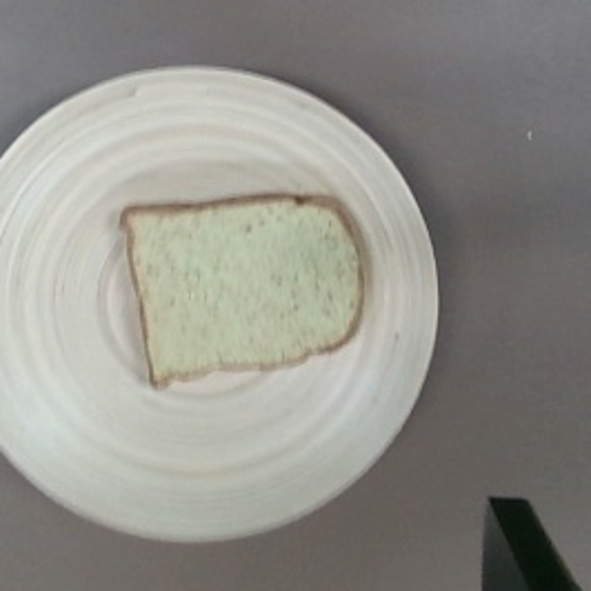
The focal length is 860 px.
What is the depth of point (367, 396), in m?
0.57
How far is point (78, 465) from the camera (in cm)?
56.3
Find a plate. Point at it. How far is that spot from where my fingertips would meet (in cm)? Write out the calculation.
Where the fingertips would meet: at (230, 548), depth ≈ 16.4 cm
Plate: at (225, 456), depth ≈ 57.3 cm
Forward = object depth − fingertip depth = 57.3 − 16.4 = 40.9 cm
Right of the fingertips ≈ -2.9 cm
Down from the fingertips ≈ 9.3 cm
Straight-line distance = √(forward² + right² + down²) = √(40.9² + (-2.9)² + 9.3²) = 42.0 cm
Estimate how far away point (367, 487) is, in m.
0.61
